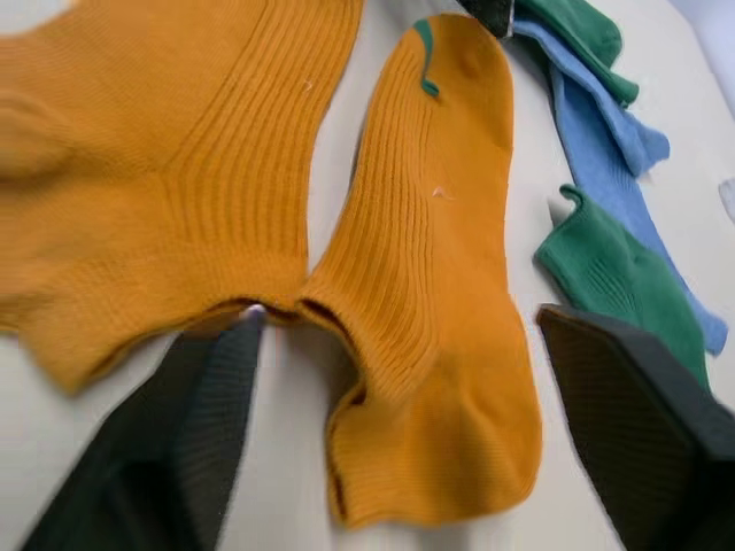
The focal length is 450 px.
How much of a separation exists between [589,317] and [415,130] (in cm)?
11.1

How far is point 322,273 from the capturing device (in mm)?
127

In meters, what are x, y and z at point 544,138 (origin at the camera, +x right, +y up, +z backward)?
(0.103, 0.079, -0.261)

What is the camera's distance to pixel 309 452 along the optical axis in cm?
10.9

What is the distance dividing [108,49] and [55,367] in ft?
0.28

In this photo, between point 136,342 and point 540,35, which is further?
point 540,35

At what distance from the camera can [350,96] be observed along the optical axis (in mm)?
175

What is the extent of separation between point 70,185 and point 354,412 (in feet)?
0.28

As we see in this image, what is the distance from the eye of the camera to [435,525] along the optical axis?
118 millimetres

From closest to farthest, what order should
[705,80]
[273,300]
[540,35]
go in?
[273,300], [540,35], [705,80]

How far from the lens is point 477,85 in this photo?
0.684 feet

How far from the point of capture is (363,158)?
0.15 meters

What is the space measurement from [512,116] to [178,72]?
0.15 metres

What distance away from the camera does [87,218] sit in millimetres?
98

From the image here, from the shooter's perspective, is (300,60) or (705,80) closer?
(300,60)

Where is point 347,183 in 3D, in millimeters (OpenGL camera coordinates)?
(-7, 31, -155)

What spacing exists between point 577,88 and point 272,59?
0.23 metres

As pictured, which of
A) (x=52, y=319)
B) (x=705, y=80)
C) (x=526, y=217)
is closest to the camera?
(x=52, y=319)

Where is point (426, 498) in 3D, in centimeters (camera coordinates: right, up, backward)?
(1.5, -5.9, -11.7)

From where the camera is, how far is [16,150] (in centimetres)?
9.4

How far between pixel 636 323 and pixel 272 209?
17.8 centimetres

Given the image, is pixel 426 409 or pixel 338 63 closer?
pixel 426 409

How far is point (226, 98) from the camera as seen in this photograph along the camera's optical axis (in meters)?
0.13
